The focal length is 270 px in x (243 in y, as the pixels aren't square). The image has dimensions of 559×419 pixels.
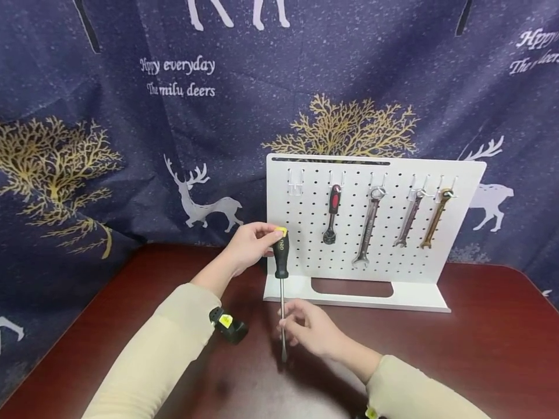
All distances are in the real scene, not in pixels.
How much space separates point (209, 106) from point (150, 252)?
0.607 m

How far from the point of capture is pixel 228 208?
63.9 cm

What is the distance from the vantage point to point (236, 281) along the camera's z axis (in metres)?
0.638

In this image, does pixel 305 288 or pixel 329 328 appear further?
pixel 305 288

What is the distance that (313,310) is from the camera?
16.98 inches

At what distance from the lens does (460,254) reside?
681mm

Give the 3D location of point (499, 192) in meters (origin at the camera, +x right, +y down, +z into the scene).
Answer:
(0.478, -0.042, 0.579)

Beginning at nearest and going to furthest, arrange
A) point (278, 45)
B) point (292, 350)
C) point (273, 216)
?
point (278, 45) < point (292, 350) < point (273, 216)

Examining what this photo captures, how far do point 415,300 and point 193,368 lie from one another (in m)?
0.467

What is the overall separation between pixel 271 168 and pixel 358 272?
336 millimetres

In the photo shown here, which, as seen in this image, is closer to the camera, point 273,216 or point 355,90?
point 355,90

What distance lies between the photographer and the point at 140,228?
2.196 feet

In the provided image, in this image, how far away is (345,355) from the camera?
1.247 ft

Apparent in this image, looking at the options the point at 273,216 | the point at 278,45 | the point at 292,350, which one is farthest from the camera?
the point at 273,216

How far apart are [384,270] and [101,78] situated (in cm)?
71.0

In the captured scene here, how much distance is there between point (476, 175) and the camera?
1.597ft

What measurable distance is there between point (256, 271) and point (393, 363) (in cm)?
36.0

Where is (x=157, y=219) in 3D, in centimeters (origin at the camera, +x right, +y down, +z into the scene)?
(-29.2, 2.7, 66.3)

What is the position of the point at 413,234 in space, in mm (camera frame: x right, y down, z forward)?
(283, 59, 568)

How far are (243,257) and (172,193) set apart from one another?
1.057 ft

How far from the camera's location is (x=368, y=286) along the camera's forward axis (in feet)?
2.053

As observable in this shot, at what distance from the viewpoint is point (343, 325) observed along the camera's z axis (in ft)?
1.773

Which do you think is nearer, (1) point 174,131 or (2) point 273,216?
(1) point 174,131
